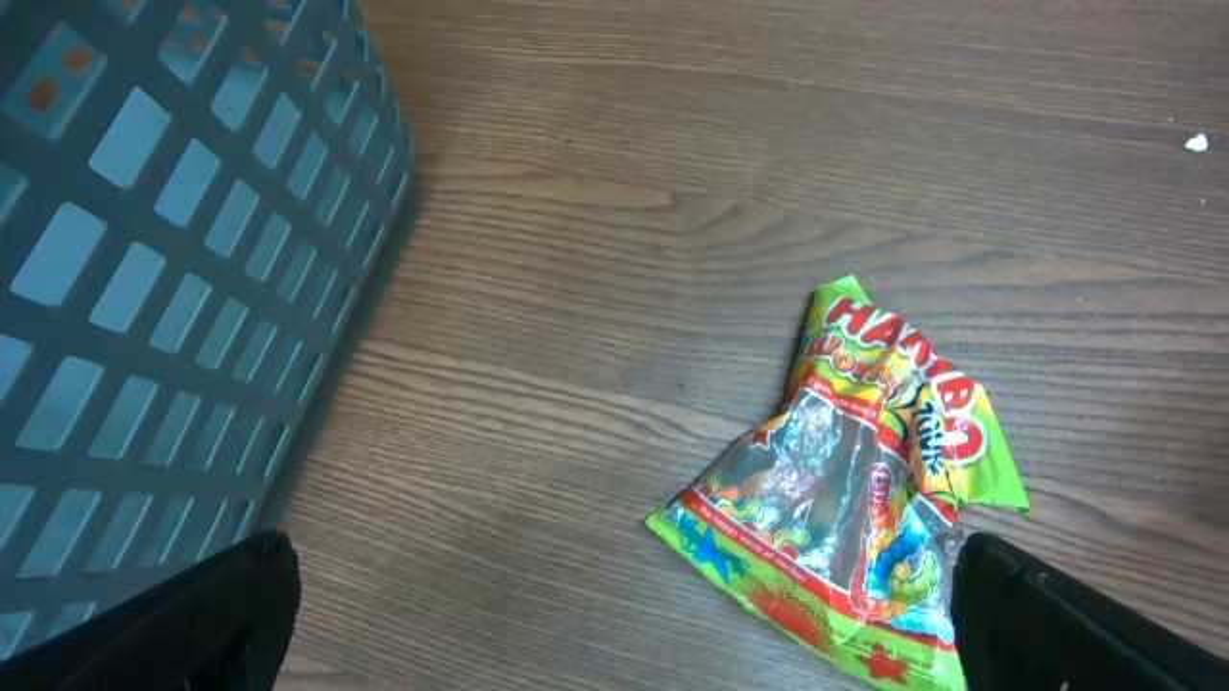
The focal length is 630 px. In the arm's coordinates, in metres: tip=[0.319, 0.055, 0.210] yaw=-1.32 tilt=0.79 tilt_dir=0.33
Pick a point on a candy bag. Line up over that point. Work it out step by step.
Candy bag: at (813, 519)
Where the gripper would land: (649, 566)
Gap right in the picture ≈ 0.070 m
Gap up in the picture ≈ 0.020 m
Picture right, in the arm's axes = (cos(yaw), sin(yaw)) = (cos(-1.32), sin(-1.32)) = (0.248, -0.969)
Picture up, in the arm's axes = (-sin(yaw), cos(yaw)) = (0.969, 0.248)
Move = gap right · picture right + gap up · picture up = 0.070 · (0.248, -0.969) + 0.020 · (0.969, 0.248) = (0.037, -0.063) m
New position = tip + move = (0.319, 0.055) + (0.037, -0.063) = (0.356, -0.008) m
Length of the move = √(0.037² + (-0.063)²) = 0.073 m
Lined up before moving (within 0.02 m)? 0.073 ≥ 0.02, so no
